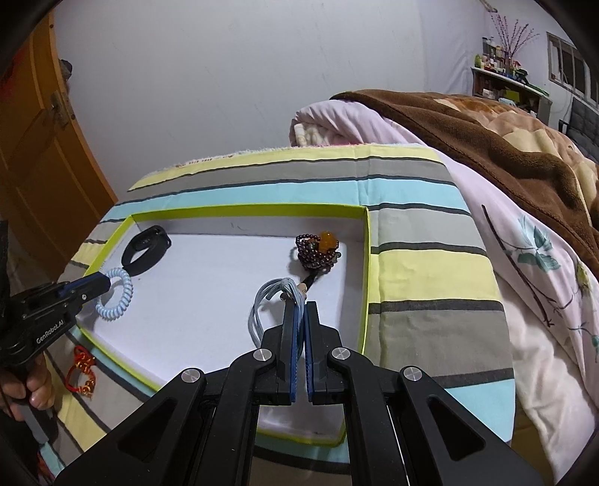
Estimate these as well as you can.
- Between the surface at (344, 249) and the amber bead at (328, 240), which is at greater depth?
= surface at (344, 249)
- What is the depth value of the surface at (227, 117) (cm)?
= 103.1
- Any idea how far the surface at (207, 144) is from the amber bead at (328, 240) (cm)?
= 121.7
